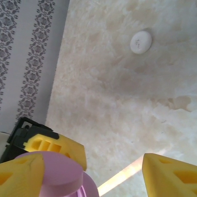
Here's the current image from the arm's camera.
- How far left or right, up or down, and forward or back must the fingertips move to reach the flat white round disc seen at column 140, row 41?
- You'd move 10.5cm right, 3.5cm up and 29.5cm forward.
